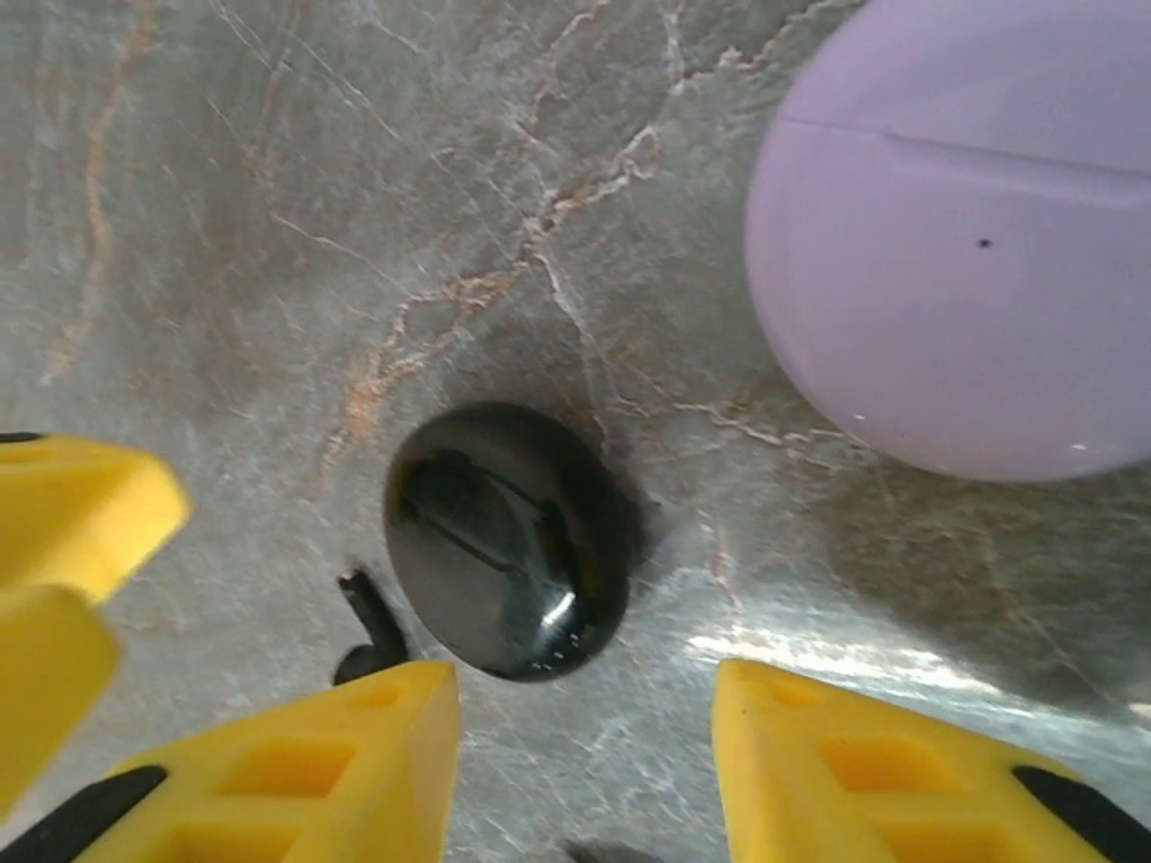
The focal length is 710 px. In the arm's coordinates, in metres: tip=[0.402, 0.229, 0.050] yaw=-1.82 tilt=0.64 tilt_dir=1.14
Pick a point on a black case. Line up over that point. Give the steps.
Black case: at (509, 536)
Spot straight below the gripper: (691, 590)
Error right in the picture ≈ -0.021 m
Error up in the picture ≈ 0.012 m
Picture right, in the arm's axes = (cos(yaw), sin(yaw)) = (cos(-1.82), sin(-1.82)) = (-0.247, -0.969)
Picture up, in the arm's axes = (-sin(yaw), cos(yaw)) = (0.969, -0.247)
Move = error right * picture right + error up * picture up = -0.021 * (-0.247, -0.969) + 0.012 * (0.969, -0.247) = (0.017, 0.017) m
Target = tip + move = (0.402, 0.229) + (0.017, 0.017) = (0.419, 0.246) m
Length of the move = sqrt(0.017^2 + 0.017^2) = 0.024 m
Already lined up (within 0.02 m)? 0.024 >= 0.02, so no
